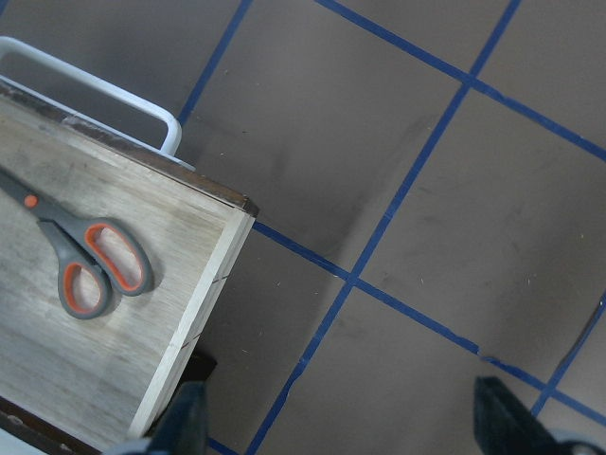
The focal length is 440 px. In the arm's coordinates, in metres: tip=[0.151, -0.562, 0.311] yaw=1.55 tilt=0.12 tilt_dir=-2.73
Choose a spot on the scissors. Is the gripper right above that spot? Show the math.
Scissors: at (72, 236)
Spot straight below the gripper: (333, 282)
Gap right in the picture ≈ -0.212 m
Gap up in the picture ≈ 0.056 m
Picture right, in the arm's axes = (cos(yaw), sin(yaw)) = (cos(1.55), sin(1.55)) = (0.021, 1.000)
Picture up, in the arm's axes = (-sin(yaw), cos(yaw)) = (-1.000, 0.021)
Move = gap right × picture right + gap up × picture up = -0.212 × (0.021, 1.000) + 0.056 × (-1.000, 0.021) = (-0.060, -0.211) m
Target = tip + move = (0.151, -0.562) + (-0.060, -0.211) = (0.091, -0.773) m
Length of the move = √((-0.060)² + (-0.211)²) = 0.219 m
Lined up (within 0.02 m)? 0.219 ≥ 0.02, so no
